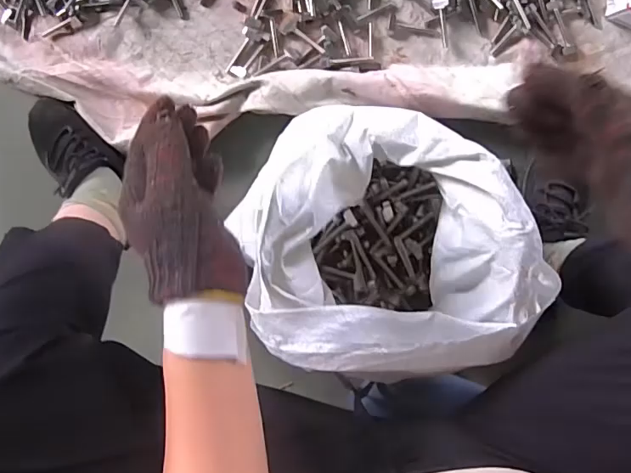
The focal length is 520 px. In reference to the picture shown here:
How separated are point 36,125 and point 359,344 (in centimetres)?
49.4

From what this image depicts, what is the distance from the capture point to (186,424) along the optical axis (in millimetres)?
291

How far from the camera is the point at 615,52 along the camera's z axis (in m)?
0.582

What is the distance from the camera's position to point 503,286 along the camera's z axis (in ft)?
1.284

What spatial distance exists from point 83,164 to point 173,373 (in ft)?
1.110

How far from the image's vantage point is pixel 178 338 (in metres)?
0.295

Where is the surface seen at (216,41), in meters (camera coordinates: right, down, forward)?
(-0.124, -0.244, 0.609)

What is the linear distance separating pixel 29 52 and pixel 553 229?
71.0 cm

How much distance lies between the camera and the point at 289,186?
430 millimetres

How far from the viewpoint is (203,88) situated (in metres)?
0.608

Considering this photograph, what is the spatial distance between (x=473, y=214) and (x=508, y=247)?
39mm

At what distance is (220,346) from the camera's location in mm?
300

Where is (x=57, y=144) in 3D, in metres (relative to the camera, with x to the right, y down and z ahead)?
(-0.316, -0.117, 0.577)

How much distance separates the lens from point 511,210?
363 millimetres

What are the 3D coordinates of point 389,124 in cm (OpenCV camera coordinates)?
(5.8, -9.0, 40.6)

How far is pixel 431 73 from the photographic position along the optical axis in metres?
0.582
